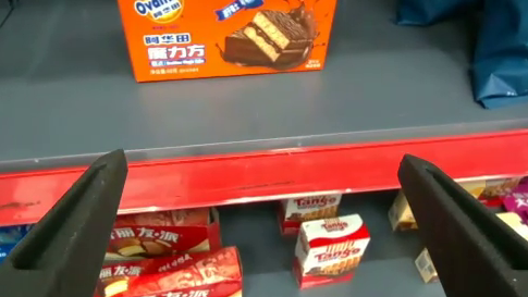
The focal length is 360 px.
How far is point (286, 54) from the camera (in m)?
0.322
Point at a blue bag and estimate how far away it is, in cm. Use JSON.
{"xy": [525, 33], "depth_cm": 27.9}
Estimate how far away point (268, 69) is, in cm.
33.1
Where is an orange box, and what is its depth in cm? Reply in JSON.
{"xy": [224, 27], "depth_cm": 30.0}
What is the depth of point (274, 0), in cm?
28.7
